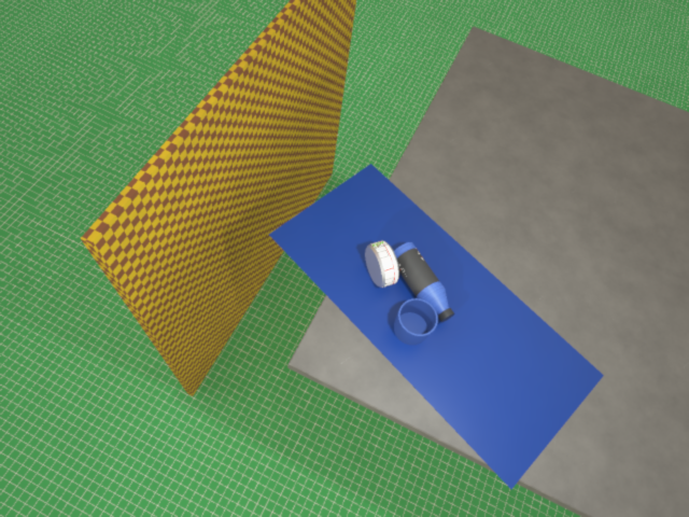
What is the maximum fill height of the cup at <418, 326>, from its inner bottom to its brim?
~2.1 inches
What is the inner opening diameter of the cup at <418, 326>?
~2.6 inches
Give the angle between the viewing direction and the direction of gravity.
~29 deg
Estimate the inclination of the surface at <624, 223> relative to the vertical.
~90 deg
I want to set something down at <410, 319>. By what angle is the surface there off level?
~1 deg
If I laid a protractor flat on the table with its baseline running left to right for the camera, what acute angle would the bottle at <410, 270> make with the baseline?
~60 deg
